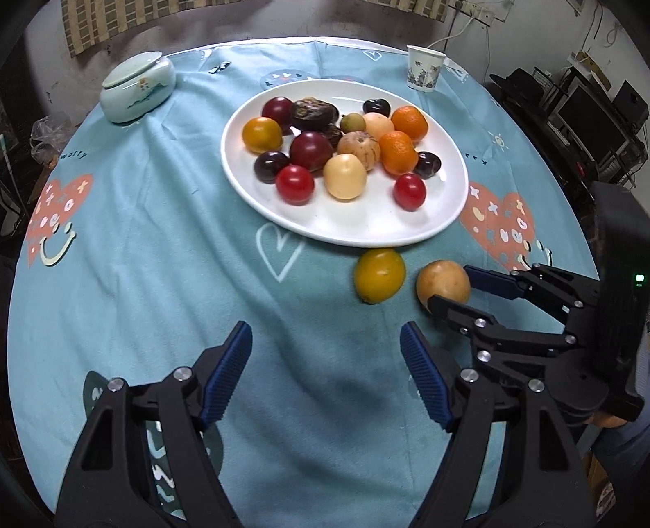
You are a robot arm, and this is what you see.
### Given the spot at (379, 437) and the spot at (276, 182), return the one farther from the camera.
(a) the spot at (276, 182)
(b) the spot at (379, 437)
a

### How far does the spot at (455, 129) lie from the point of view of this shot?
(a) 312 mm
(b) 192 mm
a

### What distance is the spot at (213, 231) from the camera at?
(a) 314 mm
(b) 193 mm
b

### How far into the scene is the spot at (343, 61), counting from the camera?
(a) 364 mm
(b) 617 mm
a

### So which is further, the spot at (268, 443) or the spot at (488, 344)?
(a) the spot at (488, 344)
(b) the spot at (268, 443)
b

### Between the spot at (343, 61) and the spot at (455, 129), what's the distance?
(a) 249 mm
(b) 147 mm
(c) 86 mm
a

